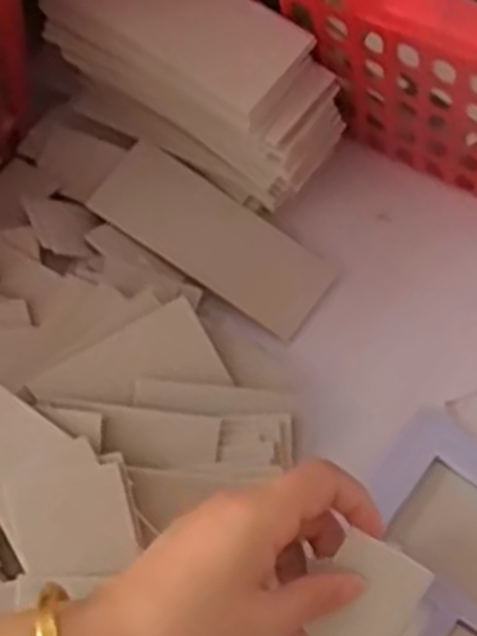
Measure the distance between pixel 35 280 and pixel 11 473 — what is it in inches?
4.55

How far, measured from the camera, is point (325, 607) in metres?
0.377

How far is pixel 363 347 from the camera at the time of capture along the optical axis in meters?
0.529

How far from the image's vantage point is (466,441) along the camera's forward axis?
1.551 feet

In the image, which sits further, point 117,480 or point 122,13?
point 122,13

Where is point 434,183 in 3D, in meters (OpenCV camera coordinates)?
(0.122, -0.083, 0.549)

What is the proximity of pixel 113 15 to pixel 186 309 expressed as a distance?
17.0cm

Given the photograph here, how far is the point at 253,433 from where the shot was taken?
1.478ft

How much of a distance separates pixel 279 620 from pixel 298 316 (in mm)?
203

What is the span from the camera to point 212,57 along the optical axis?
0.529 m

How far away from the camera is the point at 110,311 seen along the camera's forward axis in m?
0.469

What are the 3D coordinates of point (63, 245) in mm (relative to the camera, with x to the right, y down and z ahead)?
(-94, -38, 508)

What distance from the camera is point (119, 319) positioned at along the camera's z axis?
18.31 inches

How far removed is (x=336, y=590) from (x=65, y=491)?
13.7cm

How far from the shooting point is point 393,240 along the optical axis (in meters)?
0.544

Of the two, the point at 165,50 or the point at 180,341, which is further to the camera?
the point at 165,50

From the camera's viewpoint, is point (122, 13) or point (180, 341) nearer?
point (180, 341)

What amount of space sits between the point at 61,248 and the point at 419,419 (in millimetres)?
216

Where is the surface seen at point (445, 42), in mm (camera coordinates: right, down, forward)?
(91, -120, 394)

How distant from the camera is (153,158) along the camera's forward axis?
1.763ft
